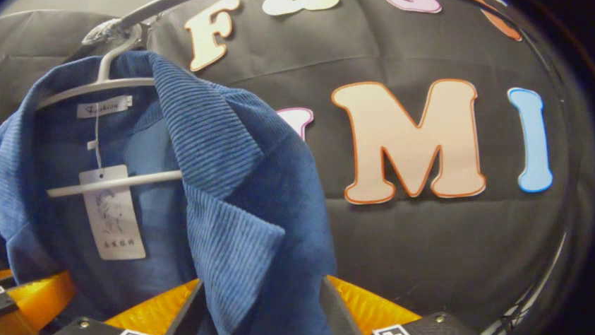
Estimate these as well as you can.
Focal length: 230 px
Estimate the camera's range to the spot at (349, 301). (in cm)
The depth is 10.3 centimetres.
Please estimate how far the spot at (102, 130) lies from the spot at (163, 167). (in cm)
Roughly 7.3 centimetres in a straight line.
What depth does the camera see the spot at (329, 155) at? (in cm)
It's roughly 53.5 centimetres from the lens.
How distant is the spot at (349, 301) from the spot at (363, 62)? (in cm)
The distance is about 55.5 centimetres.
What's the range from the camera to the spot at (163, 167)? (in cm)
The depth is 16.0 centimetres.
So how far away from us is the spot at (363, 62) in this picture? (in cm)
Around 48.6 centimetres.
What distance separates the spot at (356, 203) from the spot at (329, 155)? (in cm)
14.5 centimetres or so.
